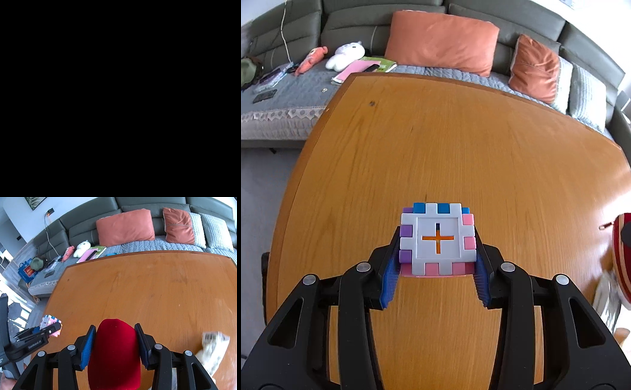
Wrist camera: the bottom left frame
the red paddle at pixel 114,358 observed depth = 7.4 centimeters
point 99,380 observed depth = 6.3 centimeters
point 77,334 observed depth = 23.2 centimeters
